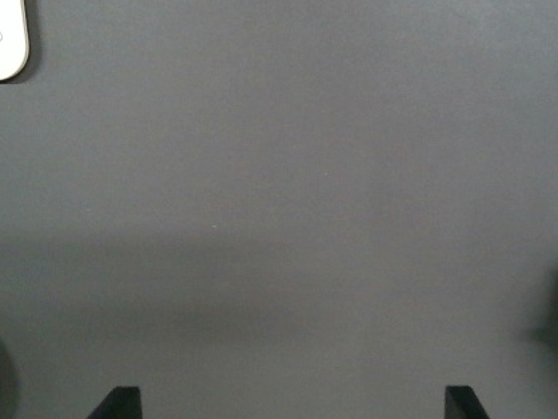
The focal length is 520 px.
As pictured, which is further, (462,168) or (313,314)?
(313,314)

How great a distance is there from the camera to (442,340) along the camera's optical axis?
52.5cm

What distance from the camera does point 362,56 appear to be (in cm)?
47.8

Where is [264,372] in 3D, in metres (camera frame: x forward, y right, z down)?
(0.558, -0.015, 0.177)

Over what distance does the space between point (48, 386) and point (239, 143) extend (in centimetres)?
35.4

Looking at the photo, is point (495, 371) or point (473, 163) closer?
point (473, 163)

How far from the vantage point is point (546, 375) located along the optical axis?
51.9cm

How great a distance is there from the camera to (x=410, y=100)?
480mm

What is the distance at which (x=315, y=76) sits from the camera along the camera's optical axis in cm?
48.8

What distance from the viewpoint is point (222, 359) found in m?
0.56

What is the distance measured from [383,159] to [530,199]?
0.15 m

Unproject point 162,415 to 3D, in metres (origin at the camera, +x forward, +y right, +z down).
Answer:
(0.584, -0.131, 0.232)

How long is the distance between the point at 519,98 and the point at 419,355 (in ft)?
0.91

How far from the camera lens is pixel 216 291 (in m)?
0.55

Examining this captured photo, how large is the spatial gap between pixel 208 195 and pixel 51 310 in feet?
0.72

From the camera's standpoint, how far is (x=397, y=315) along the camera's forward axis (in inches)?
20.70

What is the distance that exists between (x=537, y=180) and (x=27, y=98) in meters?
0.51

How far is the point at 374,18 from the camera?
470 mm

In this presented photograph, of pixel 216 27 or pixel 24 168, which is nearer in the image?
pixel 216 27

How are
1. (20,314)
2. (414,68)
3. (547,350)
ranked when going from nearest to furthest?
(414,68) < (547,350) < (20,314)

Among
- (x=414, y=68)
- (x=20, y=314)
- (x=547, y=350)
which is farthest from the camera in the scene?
(x=20, y=314)

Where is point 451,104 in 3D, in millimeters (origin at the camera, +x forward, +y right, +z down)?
(477, 163, -98)

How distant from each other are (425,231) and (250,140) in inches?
7.63
